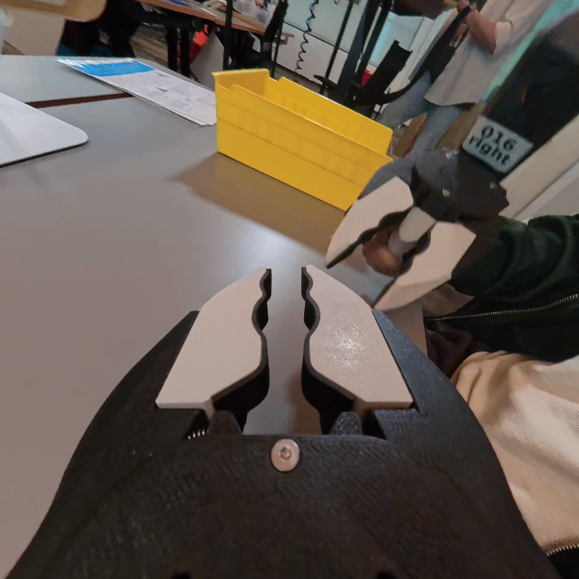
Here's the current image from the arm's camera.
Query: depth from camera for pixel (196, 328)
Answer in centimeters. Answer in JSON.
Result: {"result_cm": 8.7}
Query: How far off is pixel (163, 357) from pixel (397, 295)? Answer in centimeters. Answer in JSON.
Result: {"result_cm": 13.4}
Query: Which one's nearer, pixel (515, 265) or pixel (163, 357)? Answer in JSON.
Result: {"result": "pixel (163, 357)"}
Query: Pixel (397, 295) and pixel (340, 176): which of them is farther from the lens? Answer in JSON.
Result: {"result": "pixel (340, 176)"}
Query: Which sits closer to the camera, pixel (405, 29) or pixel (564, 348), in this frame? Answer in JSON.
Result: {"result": "pixel (564, 348)"}
